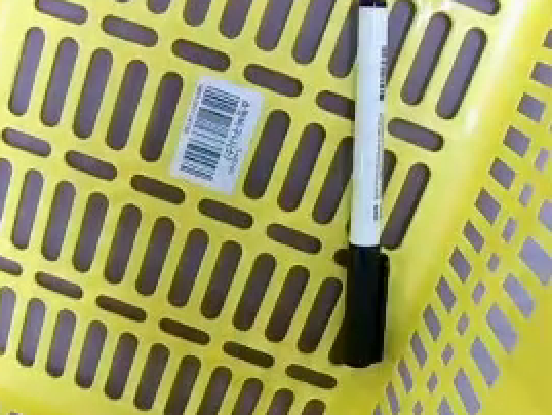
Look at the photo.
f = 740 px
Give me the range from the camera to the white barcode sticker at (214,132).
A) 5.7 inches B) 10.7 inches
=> B)
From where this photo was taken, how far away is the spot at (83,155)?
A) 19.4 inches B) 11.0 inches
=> B)
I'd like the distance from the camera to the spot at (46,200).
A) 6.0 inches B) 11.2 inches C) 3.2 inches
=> B)
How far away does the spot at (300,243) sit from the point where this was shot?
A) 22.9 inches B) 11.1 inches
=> B)
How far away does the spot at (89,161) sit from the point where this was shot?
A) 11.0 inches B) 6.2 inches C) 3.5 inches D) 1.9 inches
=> A)
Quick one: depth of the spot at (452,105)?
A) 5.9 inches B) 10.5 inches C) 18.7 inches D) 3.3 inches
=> B)
